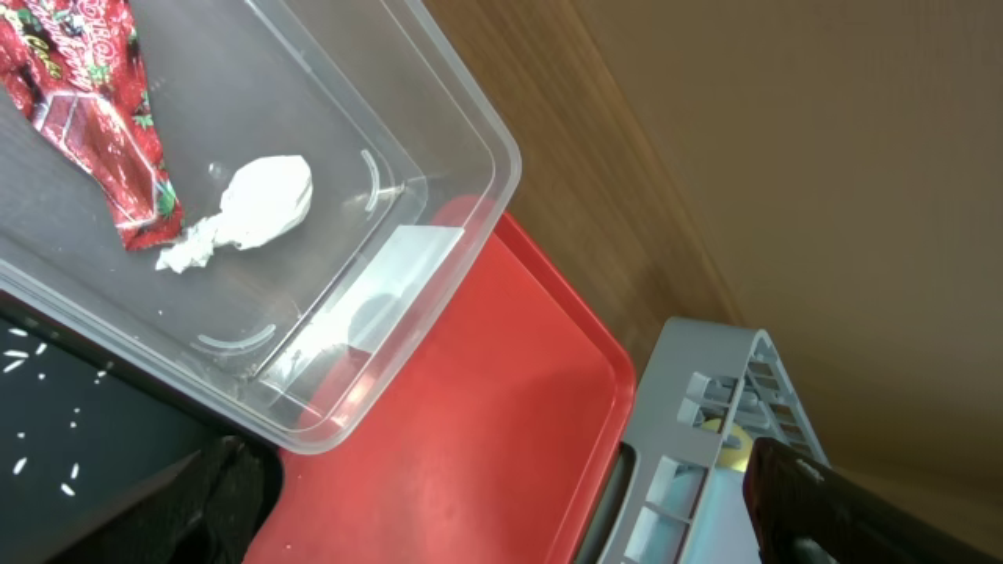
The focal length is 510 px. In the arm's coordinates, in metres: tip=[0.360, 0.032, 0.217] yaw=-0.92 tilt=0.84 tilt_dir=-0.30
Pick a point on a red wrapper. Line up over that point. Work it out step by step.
Red wrapper: at (94, 108)
Where the gripper would land: (205, 343)
Gap right in the picture ≈ -0.047 m
Gap up in the picture ≈ 0.107 m
Picture right, in the arm's axes = (cos(yaw), sin(yaw)) = (cos(-0.92), sin(-0.92)) = (0.606, -0.796)
Picture up, in the arm's axes = (-sin(yaw), cos(yaw)) = (0.796, 0.606)
Move = gap right * picture right + gap up * picture up = -0.047 * (0.606, -0.796) + 0.107 * (0.796, 0.606) = (0.057, 0.102) m
Target = tip + move = (0.360, 0.032) + (0.057, 0.102) = (0.417, 0.134) m
Distance to move = sqrt(0.057^2 + 0.102^2) = 0.117 m
Lined up to begin with (within 0.02 m)? 0.117 >= 0.02, so no
